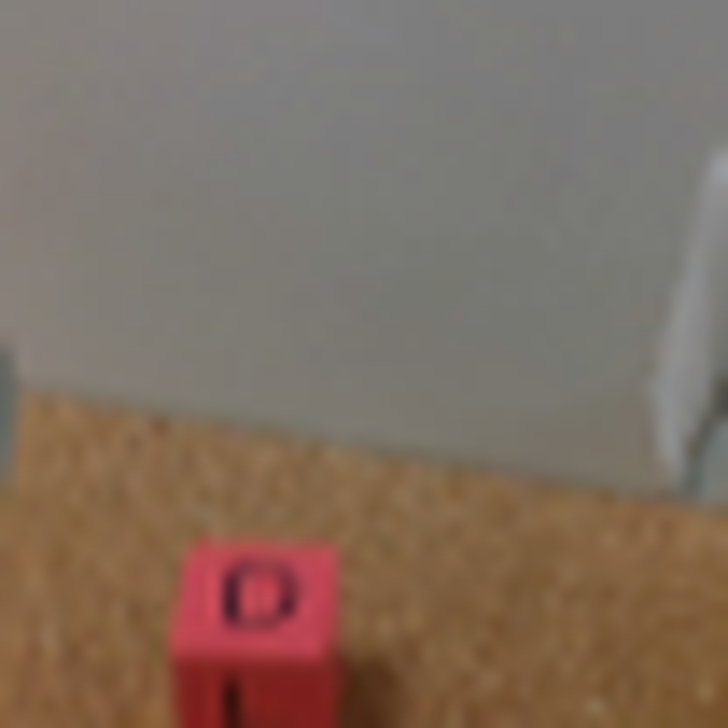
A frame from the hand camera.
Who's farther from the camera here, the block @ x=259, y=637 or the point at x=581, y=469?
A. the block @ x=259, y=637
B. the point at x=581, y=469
B.
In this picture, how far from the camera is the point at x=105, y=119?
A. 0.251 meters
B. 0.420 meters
B.
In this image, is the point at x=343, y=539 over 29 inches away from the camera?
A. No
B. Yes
A.
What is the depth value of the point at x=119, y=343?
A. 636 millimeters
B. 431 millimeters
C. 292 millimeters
B.
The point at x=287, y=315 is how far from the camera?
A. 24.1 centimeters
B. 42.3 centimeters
B.
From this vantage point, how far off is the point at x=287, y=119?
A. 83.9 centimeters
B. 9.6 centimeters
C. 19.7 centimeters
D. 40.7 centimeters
D.
